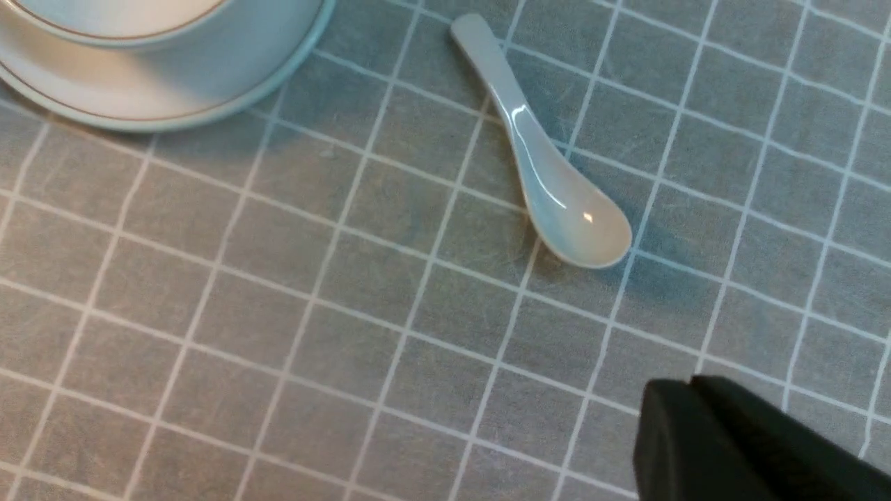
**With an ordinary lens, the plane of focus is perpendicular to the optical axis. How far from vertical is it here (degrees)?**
83

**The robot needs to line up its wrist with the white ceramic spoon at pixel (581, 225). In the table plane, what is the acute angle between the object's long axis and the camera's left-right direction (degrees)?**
58

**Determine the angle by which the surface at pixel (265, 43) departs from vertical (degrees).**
86

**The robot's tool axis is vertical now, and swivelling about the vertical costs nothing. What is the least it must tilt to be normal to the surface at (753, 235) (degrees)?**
0

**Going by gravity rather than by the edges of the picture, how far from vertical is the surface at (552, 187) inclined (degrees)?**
78

